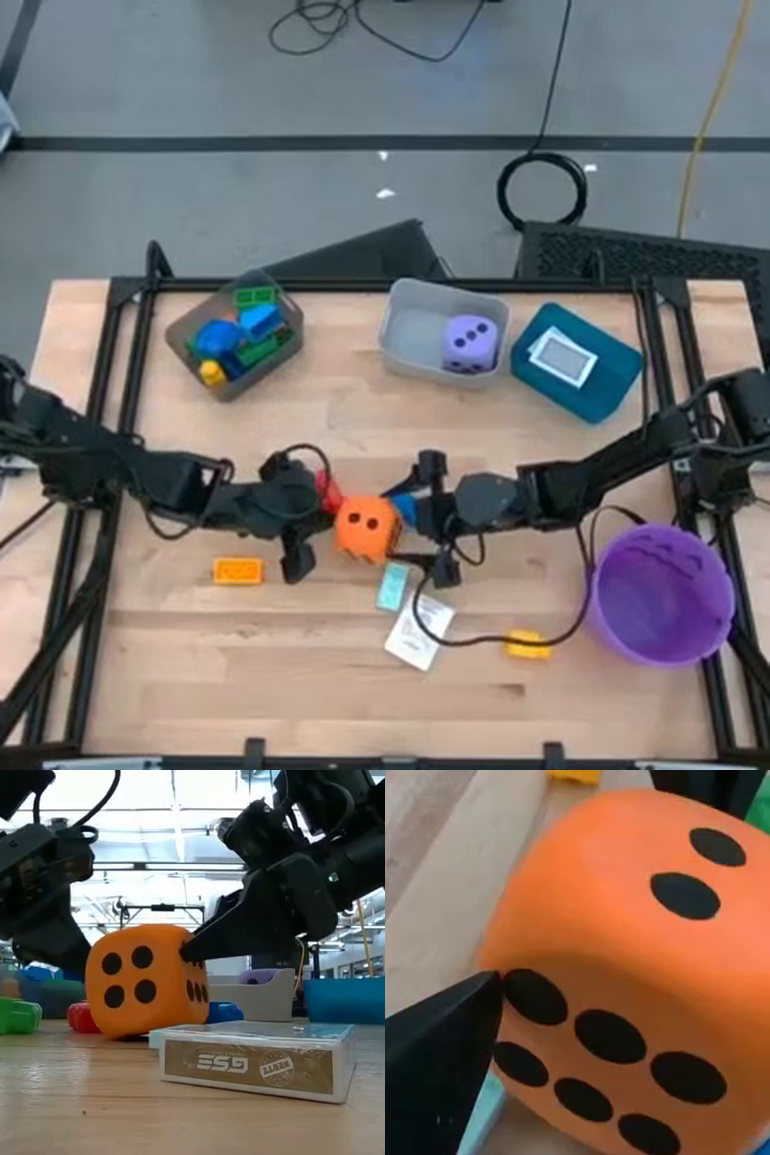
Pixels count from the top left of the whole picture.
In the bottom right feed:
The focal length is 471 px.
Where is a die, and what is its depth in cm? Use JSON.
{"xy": [666, 978], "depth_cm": 8.8}
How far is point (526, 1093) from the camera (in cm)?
12.6
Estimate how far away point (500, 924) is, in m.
0.103
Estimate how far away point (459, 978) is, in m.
0.183
